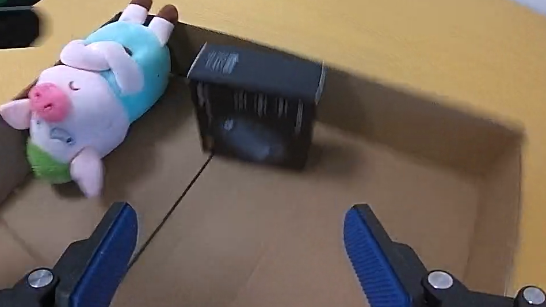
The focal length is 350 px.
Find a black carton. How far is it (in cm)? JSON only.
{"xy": [254, 100], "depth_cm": 26.8}
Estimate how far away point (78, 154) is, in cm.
28.4
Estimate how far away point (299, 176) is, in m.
0.313
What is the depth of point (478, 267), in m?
0.205
